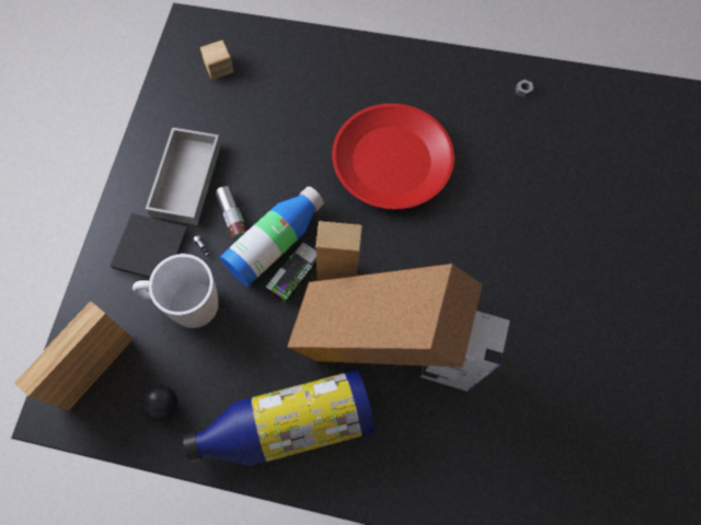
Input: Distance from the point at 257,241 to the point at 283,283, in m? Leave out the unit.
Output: 0.062
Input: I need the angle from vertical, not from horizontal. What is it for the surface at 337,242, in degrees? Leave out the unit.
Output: 90
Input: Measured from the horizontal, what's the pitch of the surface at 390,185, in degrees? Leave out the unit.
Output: 0
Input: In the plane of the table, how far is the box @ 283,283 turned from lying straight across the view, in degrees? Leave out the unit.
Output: 55
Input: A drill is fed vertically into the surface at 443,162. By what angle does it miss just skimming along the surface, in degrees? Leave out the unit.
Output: 58
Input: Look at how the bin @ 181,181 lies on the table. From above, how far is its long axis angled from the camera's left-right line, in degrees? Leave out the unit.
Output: 80
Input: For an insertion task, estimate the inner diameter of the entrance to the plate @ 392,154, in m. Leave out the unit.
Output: 0.149
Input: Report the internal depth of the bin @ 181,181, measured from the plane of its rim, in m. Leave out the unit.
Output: 0.021
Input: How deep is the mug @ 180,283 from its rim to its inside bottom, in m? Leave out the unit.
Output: 0.074
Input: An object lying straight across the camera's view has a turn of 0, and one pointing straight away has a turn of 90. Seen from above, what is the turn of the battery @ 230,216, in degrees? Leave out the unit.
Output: 68
